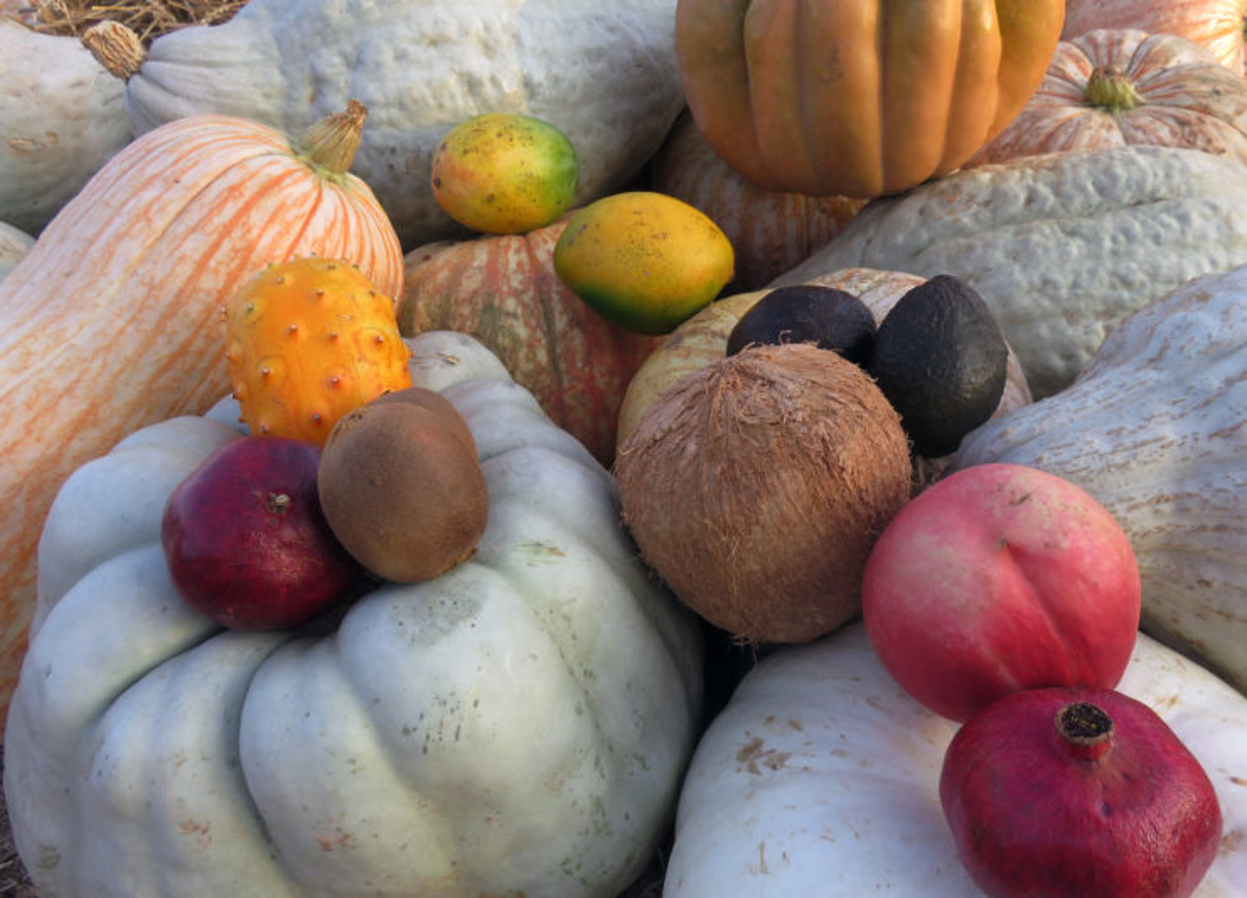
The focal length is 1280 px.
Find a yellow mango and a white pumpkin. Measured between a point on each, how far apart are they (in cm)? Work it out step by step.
Yellow mango: pixel (644, 260), depth ~ 67.2 cm
White pumpkin: pixel (1160, 459), depth ~ 51.2 cm
Difference across the image ~ 22.8 cm
Depth difference = 67.2 - 51.2 = 16.0 cm
Total distance = sqrt(difference across the image**2 + depth difference**2) = sqrt(22.8**2 + 16.0**2) = 27.9 cm
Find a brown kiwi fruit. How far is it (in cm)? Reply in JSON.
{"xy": [405, 486], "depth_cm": 46.8}
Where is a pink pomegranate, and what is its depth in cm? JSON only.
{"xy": [1077, 799], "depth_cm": 39.5}
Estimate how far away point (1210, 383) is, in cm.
51.2
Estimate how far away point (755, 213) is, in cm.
83.3
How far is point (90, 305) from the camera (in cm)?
67.3
